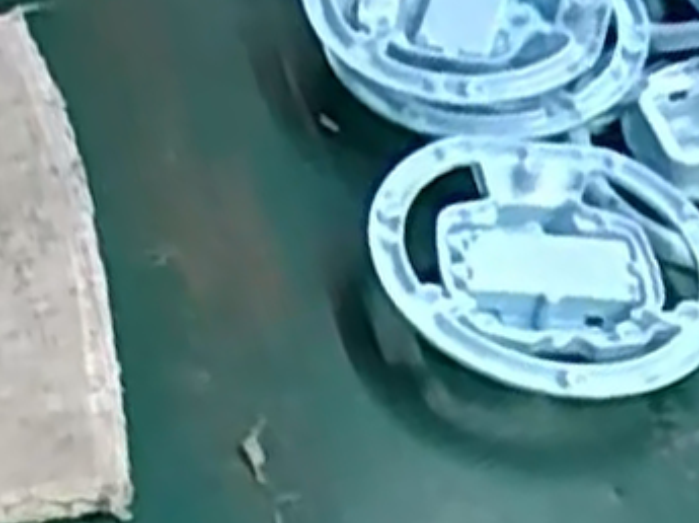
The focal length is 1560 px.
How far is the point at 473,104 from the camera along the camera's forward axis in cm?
49.0

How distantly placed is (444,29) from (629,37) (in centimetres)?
6.1

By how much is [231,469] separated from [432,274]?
8.7 centimetres

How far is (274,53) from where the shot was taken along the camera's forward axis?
569 mm

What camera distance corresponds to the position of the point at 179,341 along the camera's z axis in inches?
17.01

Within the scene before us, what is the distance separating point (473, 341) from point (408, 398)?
0.97 inches

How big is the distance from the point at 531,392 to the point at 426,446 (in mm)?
33

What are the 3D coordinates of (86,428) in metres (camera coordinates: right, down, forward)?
(-0.068, 0.043, 0.402)

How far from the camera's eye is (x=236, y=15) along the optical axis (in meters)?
0.577

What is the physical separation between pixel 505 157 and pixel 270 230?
7.7 centimetres

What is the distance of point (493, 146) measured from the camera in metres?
0.489

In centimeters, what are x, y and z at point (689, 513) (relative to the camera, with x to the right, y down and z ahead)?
(9.2, 6.8, 41.9)

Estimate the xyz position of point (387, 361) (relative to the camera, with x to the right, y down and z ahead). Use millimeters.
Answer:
(11, 29, 446)

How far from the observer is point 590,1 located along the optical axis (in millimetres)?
517

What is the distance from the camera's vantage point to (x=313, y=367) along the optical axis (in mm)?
436

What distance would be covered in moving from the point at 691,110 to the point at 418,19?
9.5cm

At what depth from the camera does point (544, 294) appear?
0.458 m

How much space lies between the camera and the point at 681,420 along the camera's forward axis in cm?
44.0
